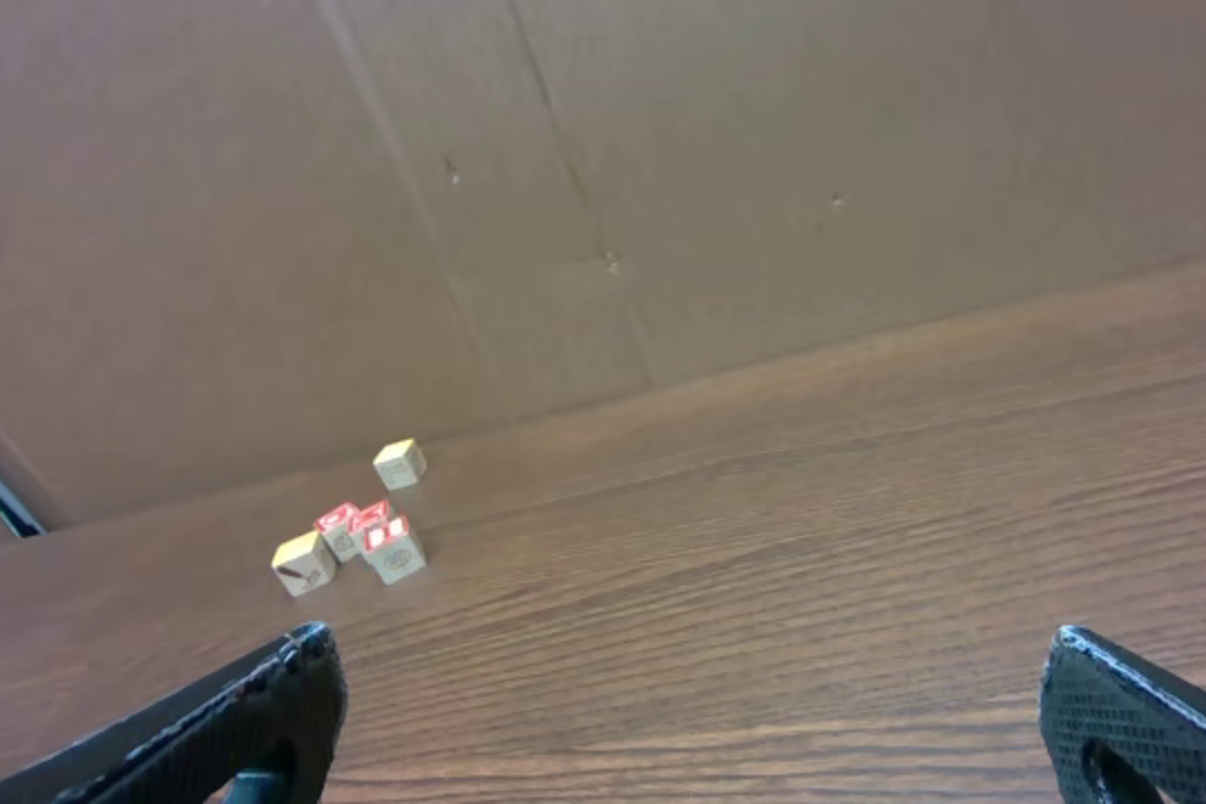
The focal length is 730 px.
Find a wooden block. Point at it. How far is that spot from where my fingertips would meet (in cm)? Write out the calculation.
Where the fingertips would meet: at (687, 664), depth ≈ 9.5 cm
Wooden block: at (304, 566), depth ≈ 51.6 cm
Forward = object depth - fingertip depth = 51.6 - 9.5 = 42.1 cm
Right of the fingertips ≈ -27.5 cm
Down from the fingertips ≈ 8.5 cm
Total distance = √(forward² + right² + down²) = √(42.1² + (-27.5)² + 8.5²) = 51.0 cm
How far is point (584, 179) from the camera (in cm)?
58.2
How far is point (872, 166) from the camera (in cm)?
54.9
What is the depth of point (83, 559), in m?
0.730
